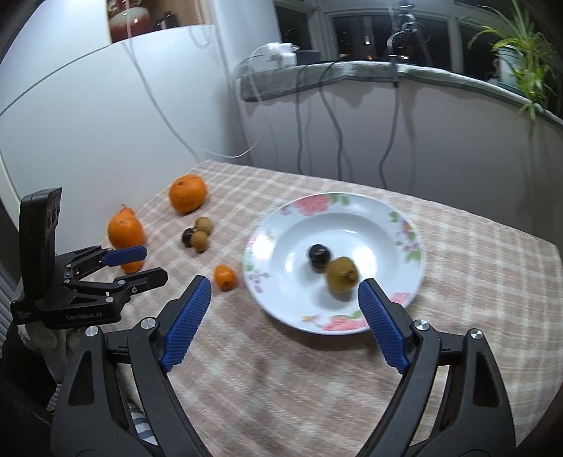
[INFO] depth to the spot at [153, 91] (millimetres): 365
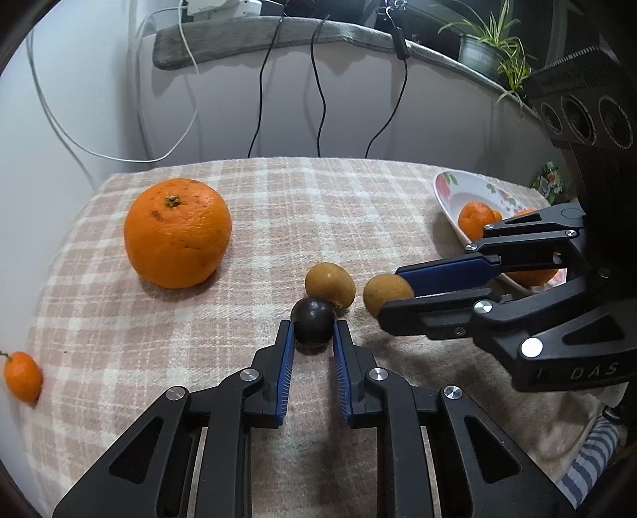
[INFO] depth to the spot at [263, 97] (millimetres): 341
